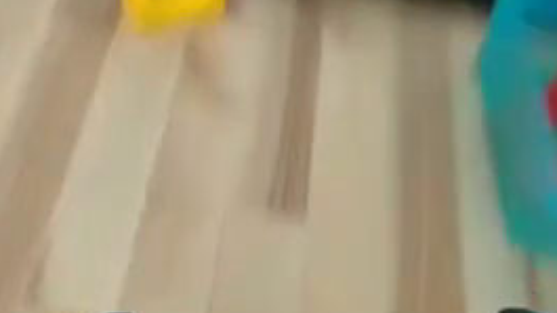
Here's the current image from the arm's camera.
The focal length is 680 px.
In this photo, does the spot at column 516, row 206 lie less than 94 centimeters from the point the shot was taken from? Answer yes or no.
Yes.
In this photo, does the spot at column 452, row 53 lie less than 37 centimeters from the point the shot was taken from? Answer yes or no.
No.
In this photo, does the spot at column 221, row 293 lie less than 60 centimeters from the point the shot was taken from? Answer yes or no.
Yes.
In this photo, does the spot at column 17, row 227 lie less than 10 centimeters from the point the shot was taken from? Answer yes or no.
No.
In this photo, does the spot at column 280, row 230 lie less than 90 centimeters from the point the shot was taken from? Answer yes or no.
Yes.
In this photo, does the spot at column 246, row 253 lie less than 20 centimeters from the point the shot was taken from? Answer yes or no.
No.
